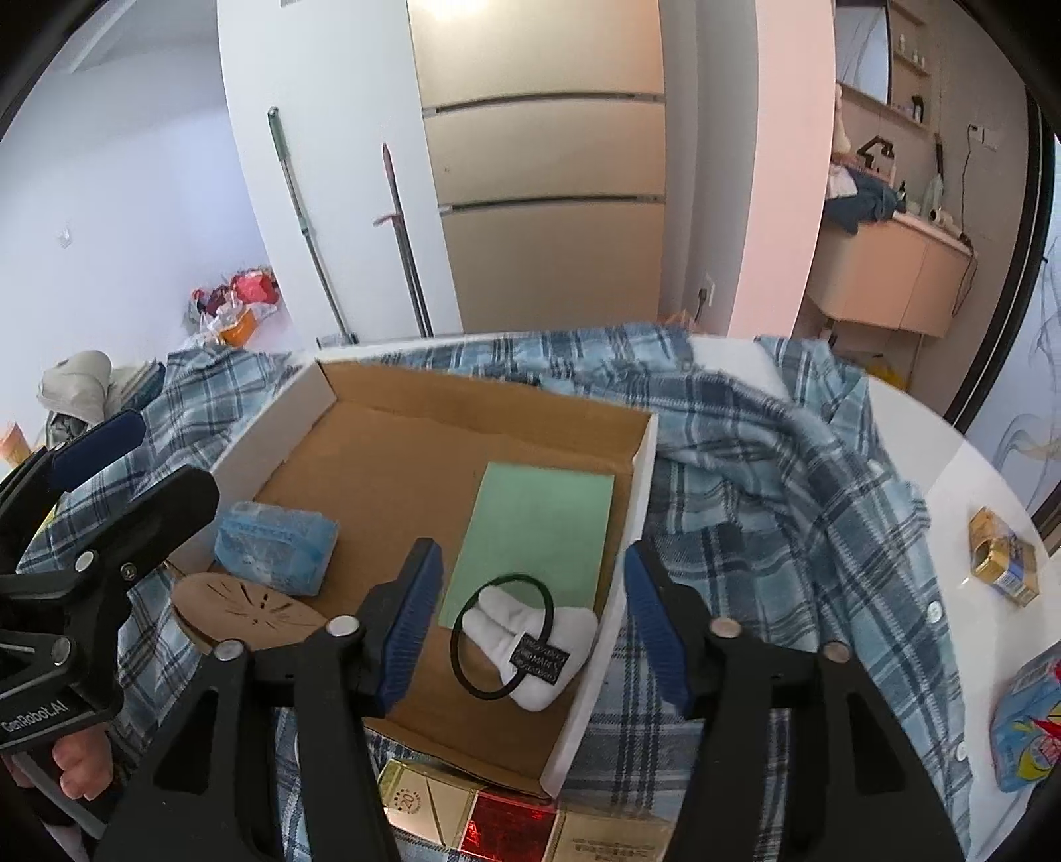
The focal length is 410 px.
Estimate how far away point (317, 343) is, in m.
1.680
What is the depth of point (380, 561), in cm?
19.9
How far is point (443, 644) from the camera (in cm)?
16.9
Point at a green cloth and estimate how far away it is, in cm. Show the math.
Position in the image: (536, 522)
Edges: (463, 541), (600, 563)
Size in pixels = √((600 - 463)² + (563 - 541)²) = 139 px
Real size ≈ 6.9 cm
Distance = focal length × real size / size in pixels = 410 × 6.9 / 139 = 20.4 cm
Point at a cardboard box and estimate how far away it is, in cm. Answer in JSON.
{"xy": [388, 450], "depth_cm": 25.4}
